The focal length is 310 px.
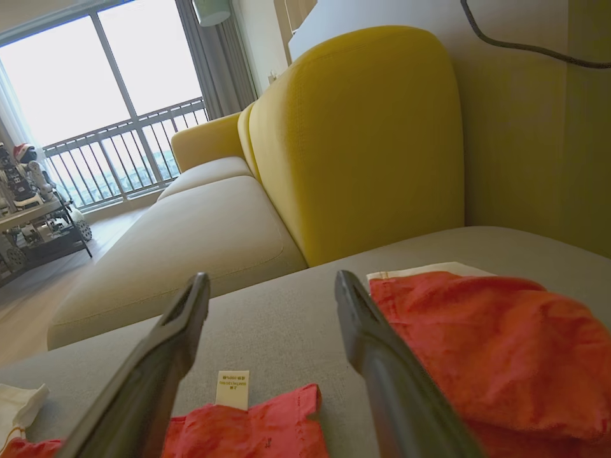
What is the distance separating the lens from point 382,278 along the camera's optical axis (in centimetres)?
29.3

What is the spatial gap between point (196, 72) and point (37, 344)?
3126 millimetres

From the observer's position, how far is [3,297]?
180.5cm

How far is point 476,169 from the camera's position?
0.59 metres

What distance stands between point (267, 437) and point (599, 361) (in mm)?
220

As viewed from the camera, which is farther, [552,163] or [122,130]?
[122,130]

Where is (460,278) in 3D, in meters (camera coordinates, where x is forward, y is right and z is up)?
(0.275, 0.128, -0.042)

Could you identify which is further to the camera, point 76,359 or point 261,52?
point 261,52

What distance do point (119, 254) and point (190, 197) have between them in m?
0.54

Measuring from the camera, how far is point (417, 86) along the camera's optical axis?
54.9cm

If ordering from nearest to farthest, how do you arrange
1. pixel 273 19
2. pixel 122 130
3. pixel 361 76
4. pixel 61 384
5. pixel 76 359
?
pixel 61 384 → pixel 76 359 → pixel 361 76 → pixel 273 19 → pixel 122 130

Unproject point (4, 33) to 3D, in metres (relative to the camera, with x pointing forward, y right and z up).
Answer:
(2.890, -3.042, 2.018)

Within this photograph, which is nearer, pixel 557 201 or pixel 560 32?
pixel 560 32

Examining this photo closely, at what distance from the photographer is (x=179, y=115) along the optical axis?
11.933 ft

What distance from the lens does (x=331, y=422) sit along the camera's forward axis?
21.8 centimetres

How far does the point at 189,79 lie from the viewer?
3562 mm

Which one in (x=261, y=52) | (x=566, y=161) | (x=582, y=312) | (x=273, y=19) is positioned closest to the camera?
(x=582, y=312)

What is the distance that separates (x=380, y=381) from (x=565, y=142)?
507mm

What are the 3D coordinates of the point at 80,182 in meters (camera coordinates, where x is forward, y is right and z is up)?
(3.605, -2.757, 0.587)

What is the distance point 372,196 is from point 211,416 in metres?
0.47

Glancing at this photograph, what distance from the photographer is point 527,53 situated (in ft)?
1.47

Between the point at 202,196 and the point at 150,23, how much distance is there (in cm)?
316.6

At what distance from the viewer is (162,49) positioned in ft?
11.22
